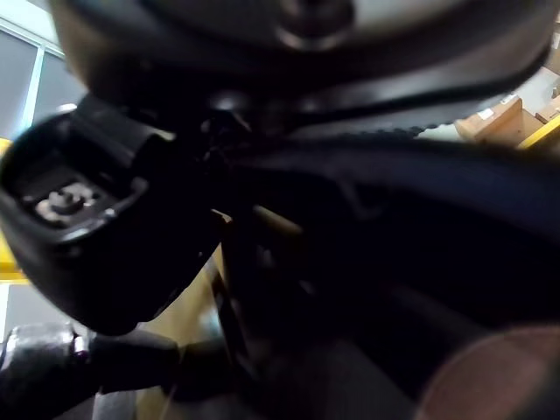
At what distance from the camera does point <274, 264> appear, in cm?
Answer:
It's about 8.2 centimetres away.
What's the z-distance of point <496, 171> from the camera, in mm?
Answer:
It's 75 millimetres away.
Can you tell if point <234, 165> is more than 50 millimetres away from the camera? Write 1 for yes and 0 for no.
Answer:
1
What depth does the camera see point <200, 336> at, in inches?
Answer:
It's about 4.4 inches away.
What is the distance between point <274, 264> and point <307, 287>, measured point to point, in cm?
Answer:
Around 1.2 centimetres.
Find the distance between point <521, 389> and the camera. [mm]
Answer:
The camera is 52 millimetres from point <521, 389>.
